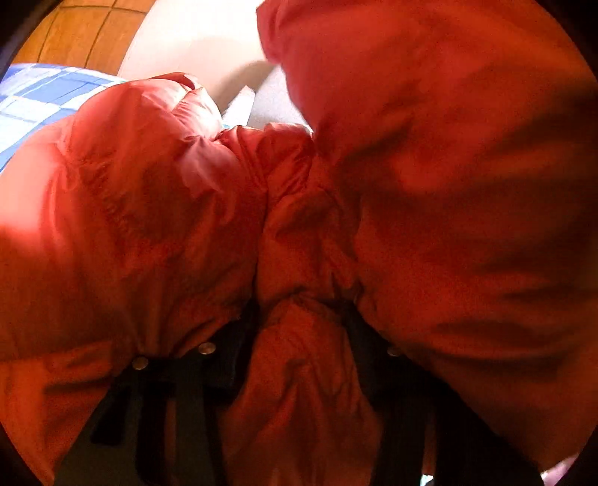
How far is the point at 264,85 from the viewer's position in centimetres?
80.6
